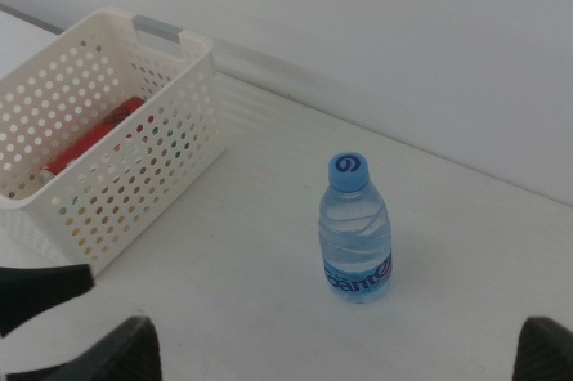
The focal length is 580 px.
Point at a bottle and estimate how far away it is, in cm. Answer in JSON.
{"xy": [354, 225], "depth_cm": 47.1}
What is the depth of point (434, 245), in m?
0.594
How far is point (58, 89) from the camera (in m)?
0.673
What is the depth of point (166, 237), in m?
0.633
